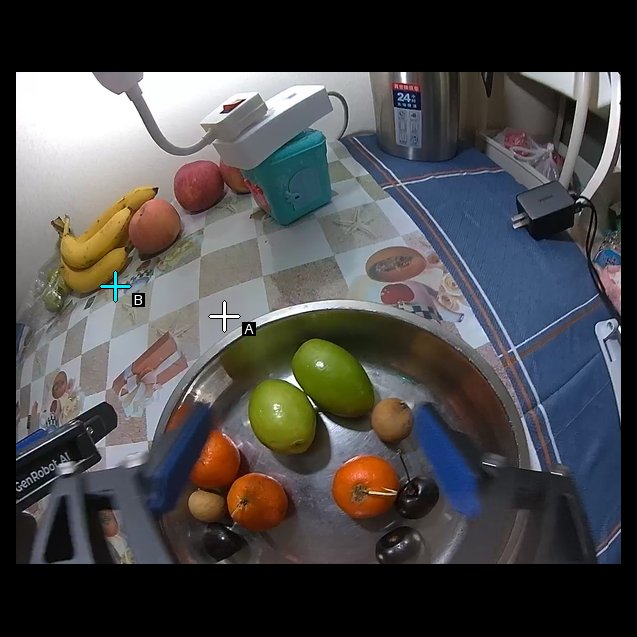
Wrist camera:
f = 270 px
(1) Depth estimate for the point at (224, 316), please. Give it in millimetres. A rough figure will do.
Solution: 220
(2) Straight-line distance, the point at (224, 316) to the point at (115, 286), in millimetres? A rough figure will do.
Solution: 210
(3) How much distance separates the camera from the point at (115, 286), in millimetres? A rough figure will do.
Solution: 287
